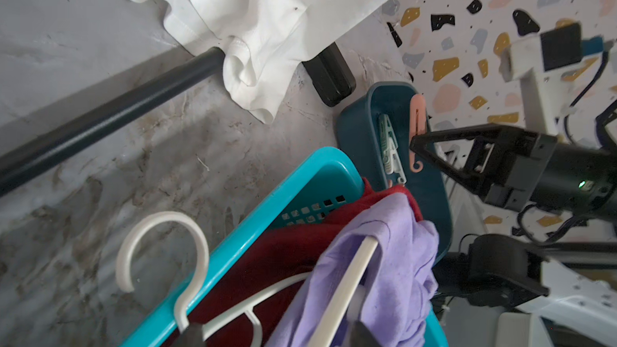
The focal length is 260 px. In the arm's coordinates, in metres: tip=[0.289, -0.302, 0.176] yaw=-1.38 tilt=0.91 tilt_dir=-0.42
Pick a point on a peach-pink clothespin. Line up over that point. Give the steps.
Peach-pink clothespin: at (417, 102)
Spot straight below the gripper: (164, 290)
Offset right in the picture ≈ 0.239 m
Offset up in the picture ≈ 0.191 m
Picture right, in the arm's axes = (cos(yaw), sin(yaw)) = (cos(-1.38), sin(-1.38)) = (0.190, -0.982)
Picture up, in the arm's axes = (-sin(yaw), cos(yaw)) = (0.982, 0.190)
Move = offset right × picture right + offset up × picture up = 0.239 × (0.190, -0.982) + 0.191 × (0.982, 0.190) = (0.233, -0.198) m
New position = tip + move = (0.289, -0.302) + (0.233, -0.198) = (0.522, -0.500) m
Length of the move = √(0.233² + (-0.198)²) = 0.306 m
Lined up to begin with (within 0.02 m)? 0.306 ≥ 0.02, so no
